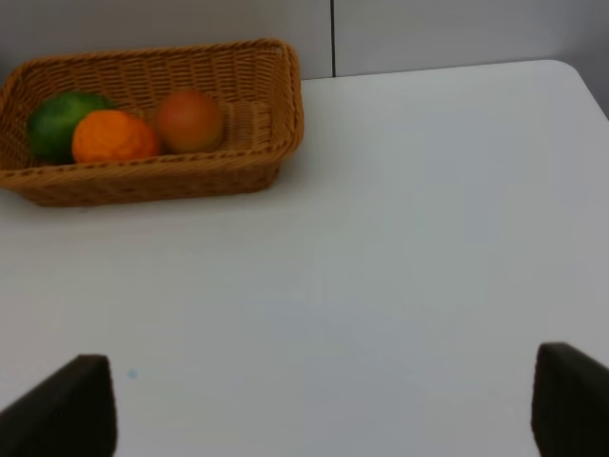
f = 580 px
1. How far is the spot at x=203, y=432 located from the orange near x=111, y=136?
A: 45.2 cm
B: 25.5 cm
B: 25.5 cm
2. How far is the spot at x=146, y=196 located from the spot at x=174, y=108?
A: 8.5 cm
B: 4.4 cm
A: 8.5 cm
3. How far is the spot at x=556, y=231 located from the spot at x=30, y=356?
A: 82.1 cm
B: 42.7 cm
B: 42.7 cm
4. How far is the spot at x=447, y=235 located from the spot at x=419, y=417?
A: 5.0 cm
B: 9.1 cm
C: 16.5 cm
C: 16.5 cm
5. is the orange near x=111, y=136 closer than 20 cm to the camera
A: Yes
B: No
B: No
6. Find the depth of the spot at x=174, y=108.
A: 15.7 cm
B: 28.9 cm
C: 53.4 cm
C: 53.4 cm
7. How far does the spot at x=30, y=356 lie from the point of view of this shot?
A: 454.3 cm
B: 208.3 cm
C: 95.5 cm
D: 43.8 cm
D: 43.8 cm
